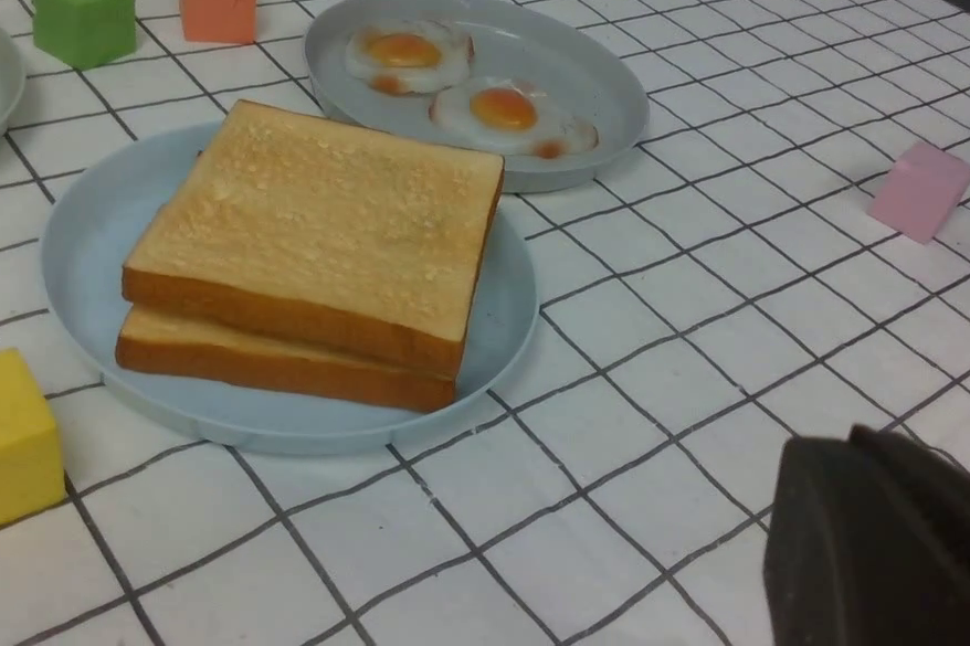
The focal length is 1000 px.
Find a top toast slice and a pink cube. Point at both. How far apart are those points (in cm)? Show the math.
Top toast slice: at (312, 244), depth: about 36.1 cm
Pink cube: at (930, 178), depth: about 52.7 cm
Offset in the image plane: about 30.3 cm
Depth offset = 52.7 - 36.1 = 16.6 cm
Distance = sqrt(offset in the image plane^2 + depth offset^2) = sqrt(30.3^2 + 16.6^2) = 34.5 cm
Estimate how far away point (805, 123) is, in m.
0.635
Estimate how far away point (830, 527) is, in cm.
9.7
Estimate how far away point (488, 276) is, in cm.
43.4
